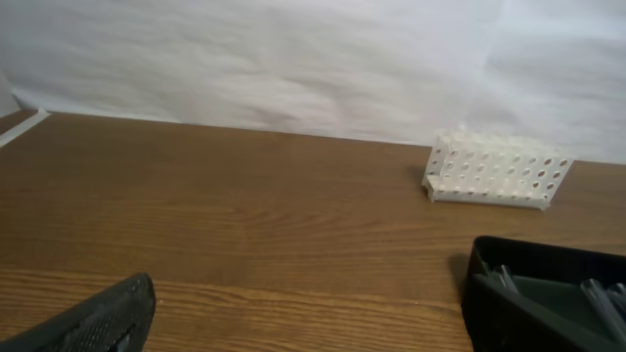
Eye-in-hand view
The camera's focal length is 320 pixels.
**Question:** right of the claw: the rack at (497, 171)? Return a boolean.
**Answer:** True

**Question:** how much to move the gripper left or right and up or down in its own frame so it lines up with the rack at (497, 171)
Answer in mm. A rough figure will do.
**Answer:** 251mm right, then 121mm down

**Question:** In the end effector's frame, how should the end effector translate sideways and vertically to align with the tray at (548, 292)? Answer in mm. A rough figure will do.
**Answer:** 242mm right, then 181mm down

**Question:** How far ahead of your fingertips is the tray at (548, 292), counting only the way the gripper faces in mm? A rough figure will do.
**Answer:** 185mm

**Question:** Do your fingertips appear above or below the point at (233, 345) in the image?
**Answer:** Above

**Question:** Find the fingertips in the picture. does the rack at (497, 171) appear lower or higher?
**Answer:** Higher

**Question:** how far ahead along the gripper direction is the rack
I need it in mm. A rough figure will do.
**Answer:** 352mm

